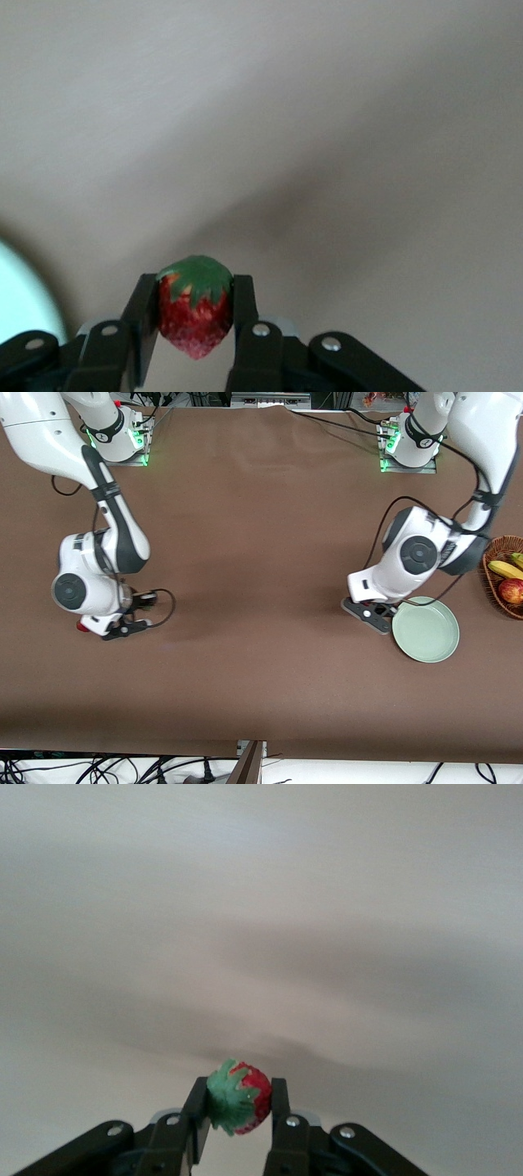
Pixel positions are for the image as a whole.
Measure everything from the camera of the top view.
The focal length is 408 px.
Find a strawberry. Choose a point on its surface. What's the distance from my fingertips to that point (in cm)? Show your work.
Where the fingertips would meet: at (194, 298), depth ≈ 16.4 cm
Strawberry: at (193, 316), depth ≈ 14.0 cm
Forward = object depth − fingertip depth = 14.0 − 16.4 = -2.4 cm
Right of the fingertips ≈ 0.1 cm
Down from the fingertips ≈ -0.3 cm
Distance = √(forward² + right² + down²) = √((-2.4)² + 0.1² + (-0.3)²) = 2.4 cm
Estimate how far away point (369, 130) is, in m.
0.260
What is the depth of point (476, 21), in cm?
25.5
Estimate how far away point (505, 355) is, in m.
0.276
